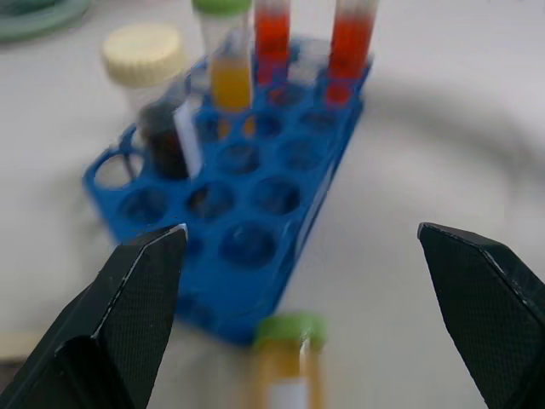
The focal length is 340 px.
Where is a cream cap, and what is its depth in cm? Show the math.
Position in the image: (142, 54)
Edges: (104, 64), (182, 46)
Apparent span = √((182 − 104)² + (64 − 46)²) = 80 px
Physical span ≈ 3.4 cm
Depth = focal length × physical span ÷ apparent span = 340 × 3.4 ÷ 80 = 14.4 cm
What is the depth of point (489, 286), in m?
0.07
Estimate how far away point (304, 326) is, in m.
0.16
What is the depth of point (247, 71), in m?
0.22
